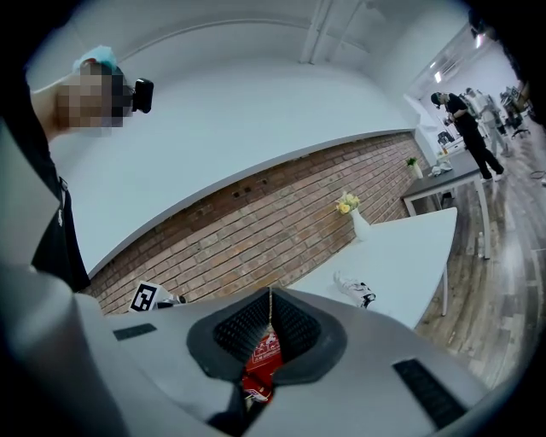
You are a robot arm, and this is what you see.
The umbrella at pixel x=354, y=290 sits 31 centimeters from the camera.
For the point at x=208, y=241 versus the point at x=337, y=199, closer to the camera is the point at x=208, y=241.
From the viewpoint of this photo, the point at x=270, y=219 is 75 centimeters away.
